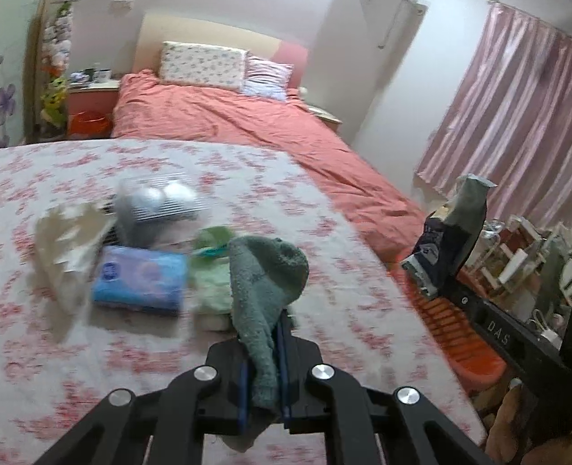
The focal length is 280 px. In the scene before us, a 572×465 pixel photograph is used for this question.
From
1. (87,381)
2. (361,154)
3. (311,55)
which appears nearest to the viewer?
(87,381)

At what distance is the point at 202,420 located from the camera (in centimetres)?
5.6

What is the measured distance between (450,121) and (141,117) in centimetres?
252.0

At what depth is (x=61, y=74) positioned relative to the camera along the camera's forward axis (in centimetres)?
126.0

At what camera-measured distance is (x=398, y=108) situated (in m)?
2.670

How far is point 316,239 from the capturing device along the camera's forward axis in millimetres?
353

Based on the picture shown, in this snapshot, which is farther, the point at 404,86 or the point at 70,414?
the point at 404,86

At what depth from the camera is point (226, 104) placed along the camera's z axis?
5.299ft

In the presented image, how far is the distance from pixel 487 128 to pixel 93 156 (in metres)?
2.722

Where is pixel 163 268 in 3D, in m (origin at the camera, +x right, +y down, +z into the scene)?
(-0.096, 0.028, 0.203)

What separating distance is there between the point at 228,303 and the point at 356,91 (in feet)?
10.374

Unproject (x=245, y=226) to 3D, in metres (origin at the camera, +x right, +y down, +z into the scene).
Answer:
(-0.047, -0.007, 0.321)

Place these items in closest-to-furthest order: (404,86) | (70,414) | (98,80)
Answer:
(70,414) < (98,80) < (404,86)

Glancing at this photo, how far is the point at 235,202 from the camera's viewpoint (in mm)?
351

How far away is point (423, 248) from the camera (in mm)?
211

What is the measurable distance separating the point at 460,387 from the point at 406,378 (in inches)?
3.71

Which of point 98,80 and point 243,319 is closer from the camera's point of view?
point 243,319

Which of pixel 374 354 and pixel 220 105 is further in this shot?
pixel 220 105

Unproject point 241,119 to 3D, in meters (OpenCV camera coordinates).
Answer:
(-0.244, -0.646, 1.480)

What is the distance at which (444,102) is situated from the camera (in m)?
2.214

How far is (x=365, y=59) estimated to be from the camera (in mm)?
2509

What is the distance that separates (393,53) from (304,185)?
3.164 meters

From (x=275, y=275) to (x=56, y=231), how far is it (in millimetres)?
181
